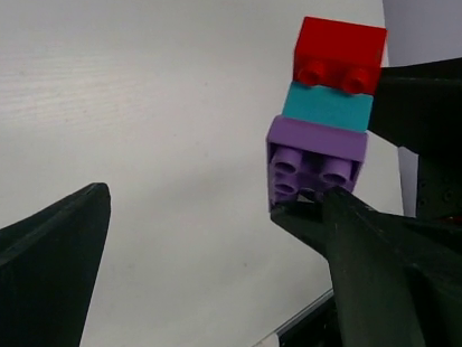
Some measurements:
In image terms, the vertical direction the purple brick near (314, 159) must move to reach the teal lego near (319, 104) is up.
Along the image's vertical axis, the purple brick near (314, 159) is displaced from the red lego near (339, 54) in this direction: down.
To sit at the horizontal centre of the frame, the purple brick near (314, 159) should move left.
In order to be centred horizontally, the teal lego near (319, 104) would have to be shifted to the left.
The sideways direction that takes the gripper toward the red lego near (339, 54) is right.
